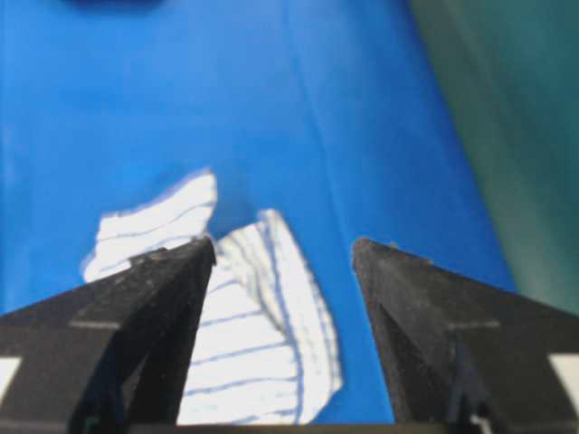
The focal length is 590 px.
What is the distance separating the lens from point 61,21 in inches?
21.07

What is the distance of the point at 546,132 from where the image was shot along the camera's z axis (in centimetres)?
49.1

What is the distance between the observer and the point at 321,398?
445 mm

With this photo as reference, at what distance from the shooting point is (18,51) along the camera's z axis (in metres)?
0.513

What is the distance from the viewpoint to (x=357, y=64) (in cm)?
59.8

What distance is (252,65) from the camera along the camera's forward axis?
1.866 ft

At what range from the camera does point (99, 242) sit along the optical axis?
0.456 m

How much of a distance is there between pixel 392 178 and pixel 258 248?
0.152 metres

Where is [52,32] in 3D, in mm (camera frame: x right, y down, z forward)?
(-210, -174, 529)

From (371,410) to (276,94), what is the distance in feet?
0.996

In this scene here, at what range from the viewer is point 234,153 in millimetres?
534

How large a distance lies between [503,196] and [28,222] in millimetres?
412

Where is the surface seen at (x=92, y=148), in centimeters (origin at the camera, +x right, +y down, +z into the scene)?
(-16.2, -6.5, 49.4)

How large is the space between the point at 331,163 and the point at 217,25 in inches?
7.09

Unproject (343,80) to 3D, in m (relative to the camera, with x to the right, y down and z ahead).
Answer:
(0.057, -0.144, 0.586)

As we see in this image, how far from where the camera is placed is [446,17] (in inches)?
23.65

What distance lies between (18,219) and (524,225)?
0.425m

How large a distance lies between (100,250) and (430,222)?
0.952ft
